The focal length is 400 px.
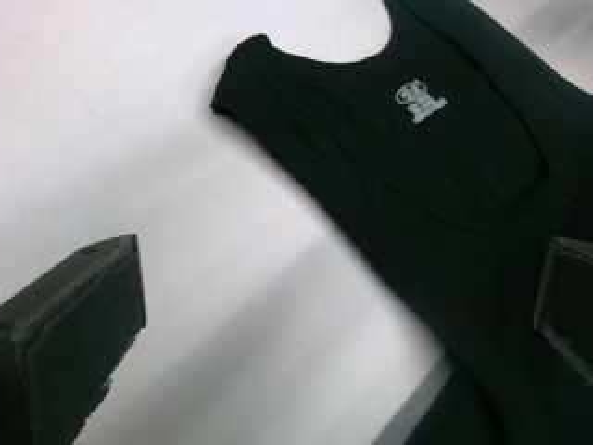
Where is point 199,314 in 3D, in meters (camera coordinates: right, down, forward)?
(-0.039, 0.037, 0.161)

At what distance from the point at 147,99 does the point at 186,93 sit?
0.062ft

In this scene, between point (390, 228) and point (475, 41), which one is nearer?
point (390, 228)

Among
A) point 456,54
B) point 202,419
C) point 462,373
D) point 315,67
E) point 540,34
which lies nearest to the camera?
point 202,419

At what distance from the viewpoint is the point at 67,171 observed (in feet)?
0.569

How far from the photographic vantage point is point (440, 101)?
23.3 cm

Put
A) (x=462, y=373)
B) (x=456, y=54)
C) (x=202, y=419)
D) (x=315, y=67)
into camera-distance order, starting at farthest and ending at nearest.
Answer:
(x=456, y=54) → (x=315, y=67) → (x=462, y=373) → (x=202, y=419)

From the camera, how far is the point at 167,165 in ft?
0.604

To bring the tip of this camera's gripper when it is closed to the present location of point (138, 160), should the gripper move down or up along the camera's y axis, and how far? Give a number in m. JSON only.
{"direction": "up", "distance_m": 0.035}

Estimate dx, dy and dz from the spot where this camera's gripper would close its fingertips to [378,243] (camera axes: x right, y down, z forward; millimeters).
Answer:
(27, 2, 73)

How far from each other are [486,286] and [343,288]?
2.75 inches

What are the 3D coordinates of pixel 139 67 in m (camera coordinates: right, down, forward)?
(-0.079, -0.078, 0.203)

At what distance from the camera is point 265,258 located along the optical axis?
0.576 ft

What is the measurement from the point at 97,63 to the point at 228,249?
4.56 inches

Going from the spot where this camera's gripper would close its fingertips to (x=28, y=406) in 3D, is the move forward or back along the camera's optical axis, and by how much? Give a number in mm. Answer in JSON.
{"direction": "back", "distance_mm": 57}

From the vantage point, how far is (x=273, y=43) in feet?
0.752

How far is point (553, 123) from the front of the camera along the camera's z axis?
0.246 meters

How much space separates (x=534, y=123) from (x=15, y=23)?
28.9 cm

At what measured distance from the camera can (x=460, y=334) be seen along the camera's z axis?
17.5cm

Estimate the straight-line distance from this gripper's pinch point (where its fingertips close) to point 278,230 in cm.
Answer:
7.2

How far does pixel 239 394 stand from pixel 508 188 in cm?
17.3

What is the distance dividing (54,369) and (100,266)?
0.020m

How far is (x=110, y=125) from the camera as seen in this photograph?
0.186 meters

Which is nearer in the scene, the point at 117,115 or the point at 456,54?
the point at 117,115

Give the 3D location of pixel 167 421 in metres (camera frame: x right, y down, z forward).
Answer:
(-0.046, 0.071, 0.143)

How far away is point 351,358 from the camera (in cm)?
16.5

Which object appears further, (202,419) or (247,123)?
(247,123)
